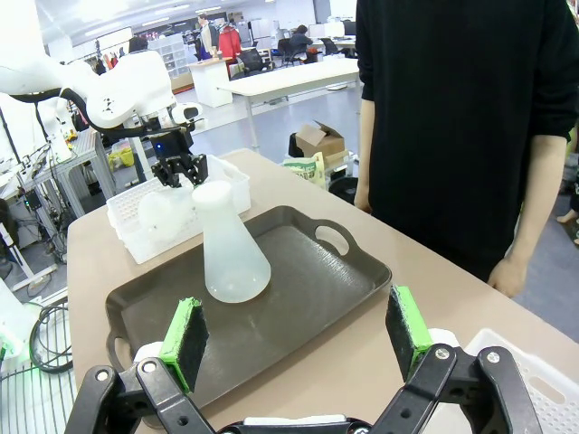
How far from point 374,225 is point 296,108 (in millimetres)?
4420

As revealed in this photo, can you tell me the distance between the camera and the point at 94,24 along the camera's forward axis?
4.53 metres

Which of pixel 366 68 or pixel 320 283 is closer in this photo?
pixel 320 283

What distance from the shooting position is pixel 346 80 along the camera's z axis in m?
2.00

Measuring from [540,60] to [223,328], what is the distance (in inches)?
23.40

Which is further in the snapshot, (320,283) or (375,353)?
(320,283)

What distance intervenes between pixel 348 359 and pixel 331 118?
12.947ft

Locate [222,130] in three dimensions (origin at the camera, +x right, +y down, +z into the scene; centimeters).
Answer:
(-93.6, -130.6, 430.7)

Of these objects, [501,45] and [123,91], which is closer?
[501,45]

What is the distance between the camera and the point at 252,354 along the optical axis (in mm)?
402

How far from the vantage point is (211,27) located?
517.4cm

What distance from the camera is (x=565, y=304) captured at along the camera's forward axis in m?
1.23

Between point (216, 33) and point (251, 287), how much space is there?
6.20 meters

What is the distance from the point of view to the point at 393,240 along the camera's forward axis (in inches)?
21.83

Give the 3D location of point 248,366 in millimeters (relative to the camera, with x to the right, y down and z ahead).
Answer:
(-53, 179, 389)

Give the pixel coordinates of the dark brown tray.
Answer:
[298, 297]

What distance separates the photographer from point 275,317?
0.45m

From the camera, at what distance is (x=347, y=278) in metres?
0.49
